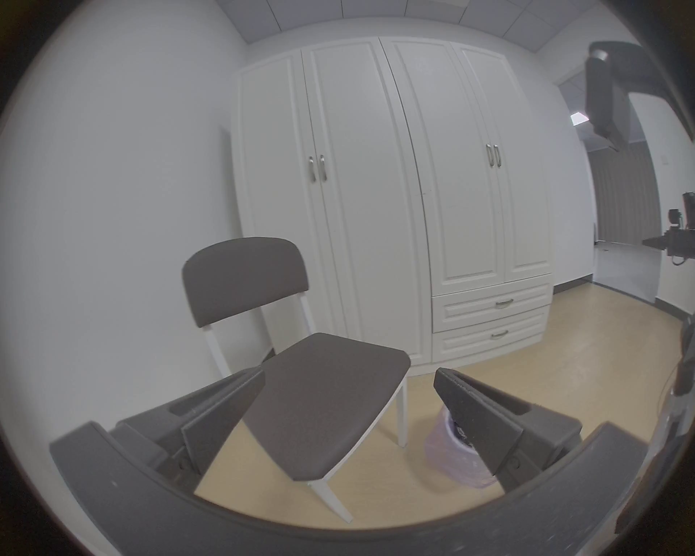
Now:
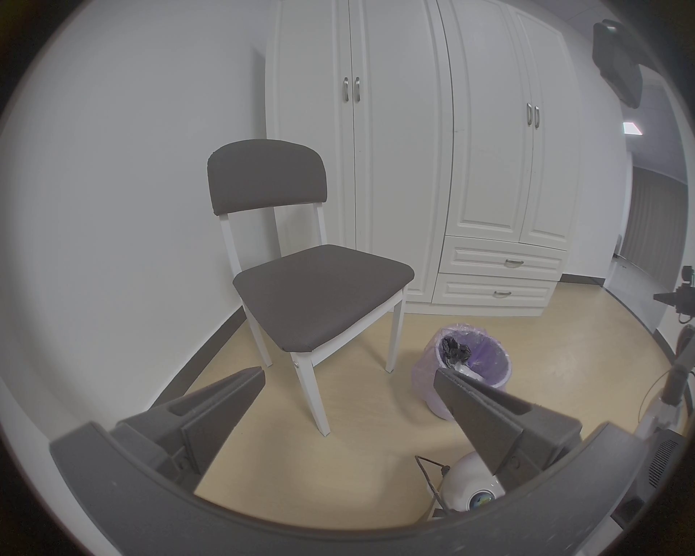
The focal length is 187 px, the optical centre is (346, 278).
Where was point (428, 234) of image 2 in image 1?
[415, 300]
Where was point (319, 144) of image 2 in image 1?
[294, 230]
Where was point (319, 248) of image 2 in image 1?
[310, 339]
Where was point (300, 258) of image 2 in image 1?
[292, 358]
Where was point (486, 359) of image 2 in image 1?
hidden
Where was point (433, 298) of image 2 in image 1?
[432, 358]
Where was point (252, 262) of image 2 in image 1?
[242, 353]
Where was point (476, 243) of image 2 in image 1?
[464, 296]
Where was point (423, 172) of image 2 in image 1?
[399, 241]
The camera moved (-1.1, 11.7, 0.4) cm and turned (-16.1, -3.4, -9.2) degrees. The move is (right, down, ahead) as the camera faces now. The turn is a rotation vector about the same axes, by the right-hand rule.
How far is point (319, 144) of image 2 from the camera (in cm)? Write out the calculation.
Same point in image 1: (294, 230)
Lens distortion: too large to triangulate
Depth by eye ≈ 67.5 cm
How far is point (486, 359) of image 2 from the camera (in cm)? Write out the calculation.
Same point in image 1: hidden, so can't triangulate
Depth by eye ≈ 47.6 cm
